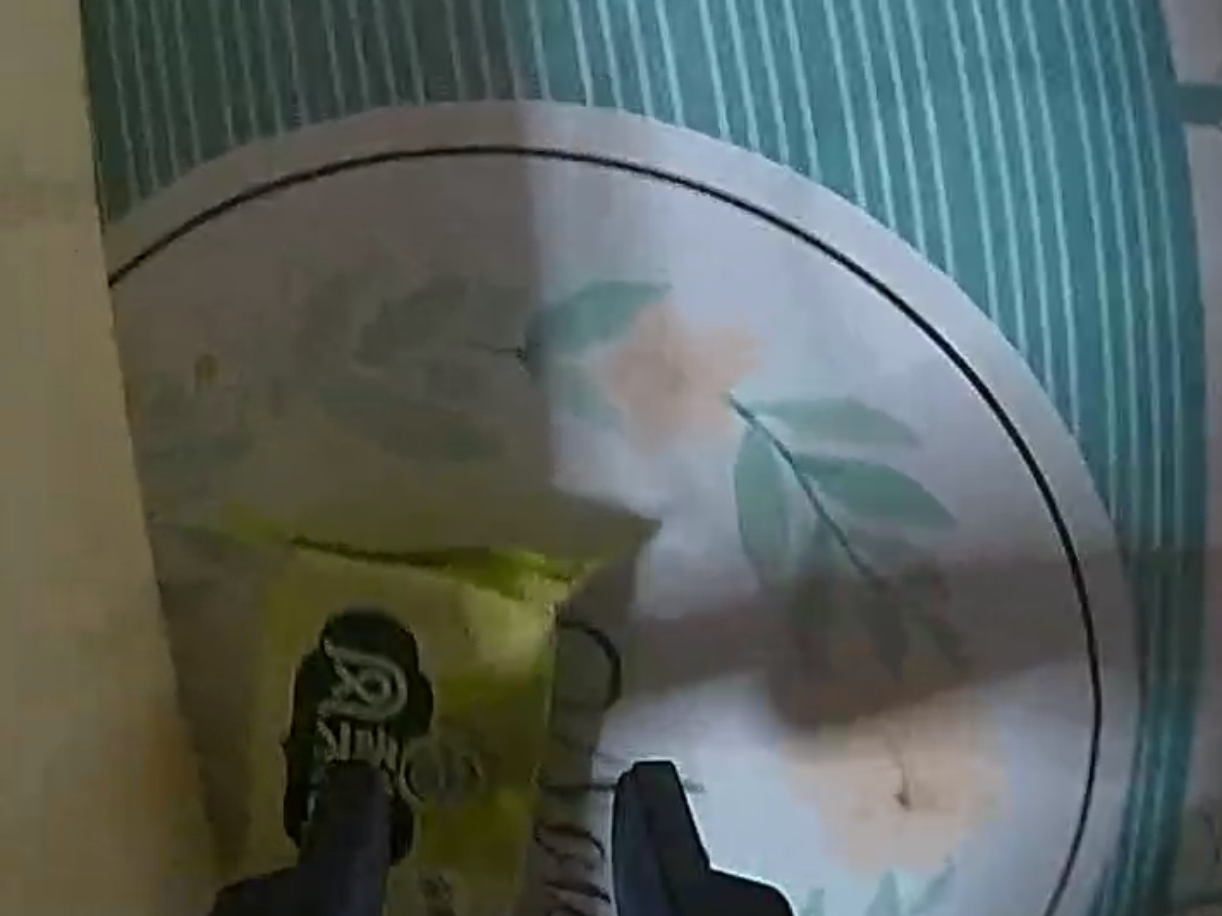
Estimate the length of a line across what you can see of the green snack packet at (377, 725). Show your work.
Physical size ≈ 3.9 cm
Endpoints: (259, 700), (539, 760)
Size in the image = √((539 - 259)² + (760 - 700)²) = 286 px
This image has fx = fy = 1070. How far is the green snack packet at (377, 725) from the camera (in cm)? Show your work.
Distance from the camera = focal length · physical size / size in the image = 1070 · 3.9 / 286 = 14.6 cm
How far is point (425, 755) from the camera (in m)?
0.14
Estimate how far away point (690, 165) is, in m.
0.12
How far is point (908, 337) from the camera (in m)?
0.12
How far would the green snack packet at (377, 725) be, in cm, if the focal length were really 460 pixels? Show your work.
Distance from the camera = focal length · physical size / size in the image = 460 · 3.9 / 286 = 6.3 cm
